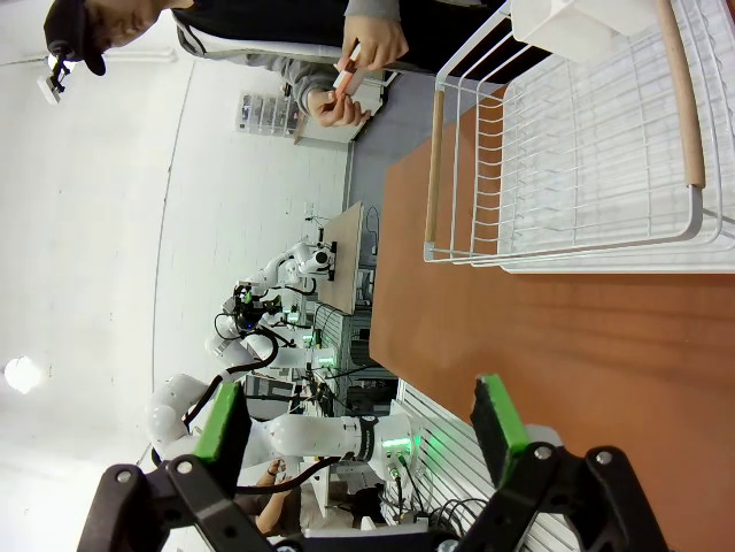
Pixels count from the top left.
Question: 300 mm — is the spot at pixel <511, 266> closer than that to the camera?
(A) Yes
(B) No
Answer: B

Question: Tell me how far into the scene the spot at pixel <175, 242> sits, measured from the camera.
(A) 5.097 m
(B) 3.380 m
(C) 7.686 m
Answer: A

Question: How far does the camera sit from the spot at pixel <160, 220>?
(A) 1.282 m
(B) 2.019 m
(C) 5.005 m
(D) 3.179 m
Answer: C

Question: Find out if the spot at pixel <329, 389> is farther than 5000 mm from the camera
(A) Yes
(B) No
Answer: B

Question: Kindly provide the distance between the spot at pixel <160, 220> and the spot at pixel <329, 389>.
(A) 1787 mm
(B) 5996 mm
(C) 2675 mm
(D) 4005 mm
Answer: D

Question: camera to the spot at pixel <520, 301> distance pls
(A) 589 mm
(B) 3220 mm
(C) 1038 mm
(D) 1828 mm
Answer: A

